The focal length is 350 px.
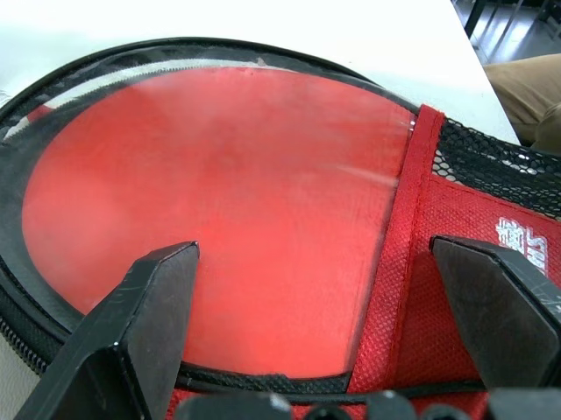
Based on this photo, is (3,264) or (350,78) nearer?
(3,264)

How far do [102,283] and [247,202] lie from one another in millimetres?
51

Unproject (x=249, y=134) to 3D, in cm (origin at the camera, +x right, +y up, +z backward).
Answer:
(-1.3, 3.2, -14.2)

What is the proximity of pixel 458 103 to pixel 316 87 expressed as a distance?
0.101m

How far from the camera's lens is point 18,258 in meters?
0.095

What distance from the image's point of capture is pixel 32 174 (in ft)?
0.384

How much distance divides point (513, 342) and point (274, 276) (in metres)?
0.060

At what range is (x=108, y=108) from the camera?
0.143m

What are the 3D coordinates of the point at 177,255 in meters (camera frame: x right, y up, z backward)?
(-0.025, -0.010, -0.084)

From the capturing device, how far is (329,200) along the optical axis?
12.3 cm

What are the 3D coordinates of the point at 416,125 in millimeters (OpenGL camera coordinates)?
(58, 37, -146)

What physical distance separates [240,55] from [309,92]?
4.9cm

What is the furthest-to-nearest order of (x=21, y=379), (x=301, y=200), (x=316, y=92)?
(x=316, y=92) → (x=301, y=200) → (x=21, y=379)

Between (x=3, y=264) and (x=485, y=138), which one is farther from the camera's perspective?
(x=485, y=138)

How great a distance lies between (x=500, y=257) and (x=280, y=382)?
5.9cm

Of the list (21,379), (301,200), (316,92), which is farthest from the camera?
(316,92)

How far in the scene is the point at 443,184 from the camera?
0.128 meters

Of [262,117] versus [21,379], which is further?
[262,117]

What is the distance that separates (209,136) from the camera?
13.9 cm

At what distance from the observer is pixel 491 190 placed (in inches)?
5.16

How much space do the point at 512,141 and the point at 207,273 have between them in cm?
18.0

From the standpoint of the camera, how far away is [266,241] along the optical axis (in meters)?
0.111

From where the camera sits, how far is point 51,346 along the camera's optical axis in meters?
0.079
